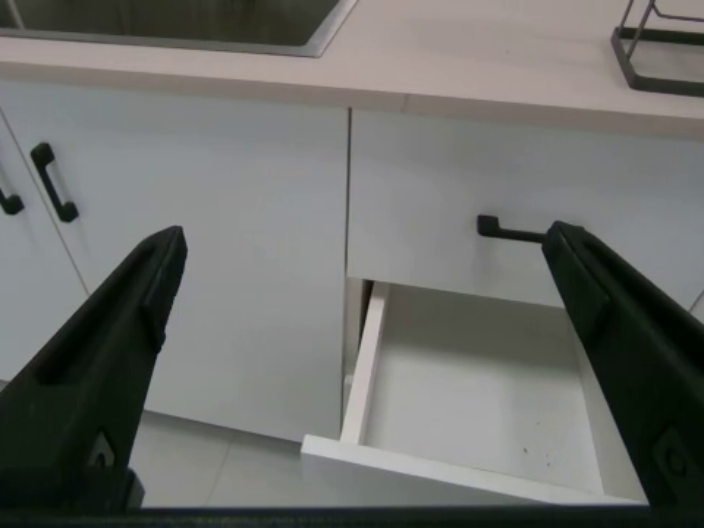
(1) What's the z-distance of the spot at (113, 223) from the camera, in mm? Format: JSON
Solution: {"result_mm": 582}
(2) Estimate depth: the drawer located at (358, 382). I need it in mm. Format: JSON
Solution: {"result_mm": 512}
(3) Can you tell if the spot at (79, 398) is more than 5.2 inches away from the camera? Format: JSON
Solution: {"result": false}
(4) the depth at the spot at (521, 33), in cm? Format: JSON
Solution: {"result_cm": 56.4}
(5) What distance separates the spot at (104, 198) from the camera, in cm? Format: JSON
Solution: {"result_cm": 55.9}
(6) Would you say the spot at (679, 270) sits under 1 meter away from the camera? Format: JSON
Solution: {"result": true}
